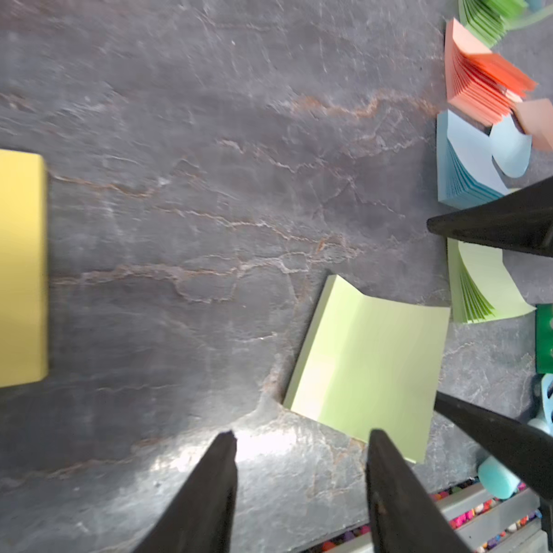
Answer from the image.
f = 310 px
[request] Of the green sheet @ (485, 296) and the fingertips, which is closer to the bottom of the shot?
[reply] the fingertips
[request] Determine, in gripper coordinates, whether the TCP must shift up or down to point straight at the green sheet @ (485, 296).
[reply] down
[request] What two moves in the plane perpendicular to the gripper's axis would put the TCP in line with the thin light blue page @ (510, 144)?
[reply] 9.7 in right; 2.0 in up
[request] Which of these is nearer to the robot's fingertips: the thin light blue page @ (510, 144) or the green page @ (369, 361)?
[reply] the green page
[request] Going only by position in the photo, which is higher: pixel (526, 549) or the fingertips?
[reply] the fingertips
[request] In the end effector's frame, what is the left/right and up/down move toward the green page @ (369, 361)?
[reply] 1.7 in right; 1.3 in down
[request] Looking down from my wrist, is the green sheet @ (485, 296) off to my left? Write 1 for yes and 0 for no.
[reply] 0
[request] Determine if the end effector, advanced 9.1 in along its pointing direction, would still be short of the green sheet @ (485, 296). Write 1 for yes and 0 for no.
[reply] 0
